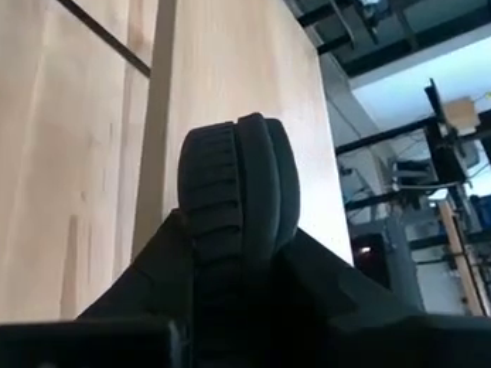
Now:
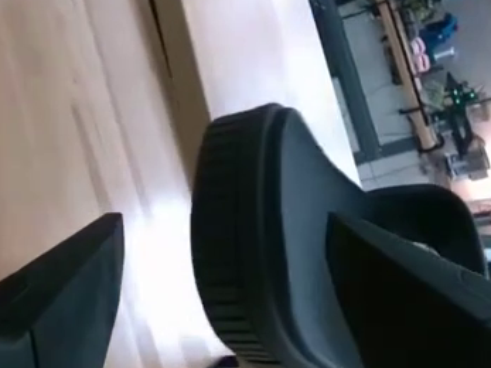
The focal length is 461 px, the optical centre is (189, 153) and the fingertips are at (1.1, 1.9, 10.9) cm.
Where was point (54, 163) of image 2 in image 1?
[26, 261]
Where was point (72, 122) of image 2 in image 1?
[66, 231]
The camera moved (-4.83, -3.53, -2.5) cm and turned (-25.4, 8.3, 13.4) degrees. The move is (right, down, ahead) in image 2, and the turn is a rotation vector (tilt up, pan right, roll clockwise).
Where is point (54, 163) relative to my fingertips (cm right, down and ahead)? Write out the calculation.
Same point in image 1: (26, 261)
Lens distortion: small
Without the rotation = (26, 261) rotated by (25.4, -8.3, -13.4) degrees = (-42, 100)
Shift in x = -42 - 54 = -96 px
Pixels from centre = -42 - 189 = -231 px
Depth = (focal length × move right - pixels from centre × move ahead) / shift = (461 × (-4.83) - (-231) × (-2.5)) / (-96) = (-2226.63 - 577.5) / (-96) = -2804.13 / (-96) = 29.2 cm
Right of the camera = (x - centre x) × depth / focal length = (54 - 189) × 29.2 / 461 = -8.6 cm
Down from the camera = (y - centre y) × depth / focal length = (163 - 153) × 29.2 / 461 = 0.6 cm
From the fingertips = (right, down, depth) - fingertips = (-8.6, 0.6, 29.2) - (1.1, 1.9, 10.9) = (-9.7, -1.3, 18.3) cm
Between the fingers? no
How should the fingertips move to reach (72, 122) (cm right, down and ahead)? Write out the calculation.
Same point in image 1: (66, 231)
Lens distortion: small
Without the rotation = (66, 231) rotated by (25.4, -8.3, -13.4) degrees = (-13, 60)
Shift in x = -13 - 72 = -85 px
Pixels from centre = -13 - 189 = -202 px
Depth = (focal length × move right - pixels from centre × move ahead) / shift = (461 × (-4.83) - (-202) × (-2.5)) / (-85) = (-2226.63 - 505) / (-85) = -2731.63 / (-85) = 32.1 cm
Right of the camera = (x - centre x) × depth / focal length = (72 - 189) × 32.1 / 461 = -8.1 cm
Down from the camera = (y - centre y) × depth / focal length = (122 - 153) × 32.1 / 461 = -2.2 cm
From the fingertips = (right, down, depth) - fingertips = (-8.1, -2.2, 32.1) - (1.1, 1.9, 10.9) = (-9.2, -4.1, 21.2) cm
Between the fingers? no
